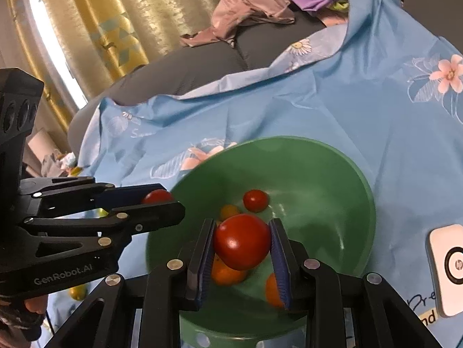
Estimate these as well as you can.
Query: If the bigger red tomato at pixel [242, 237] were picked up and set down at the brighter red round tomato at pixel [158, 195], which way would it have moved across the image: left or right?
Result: left
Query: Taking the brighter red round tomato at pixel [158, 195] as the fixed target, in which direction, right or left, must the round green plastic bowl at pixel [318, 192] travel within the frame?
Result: left
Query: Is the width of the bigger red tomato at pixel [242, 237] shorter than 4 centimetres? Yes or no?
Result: yes
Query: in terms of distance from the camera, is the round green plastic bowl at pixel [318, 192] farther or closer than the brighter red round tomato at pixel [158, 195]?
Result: farther
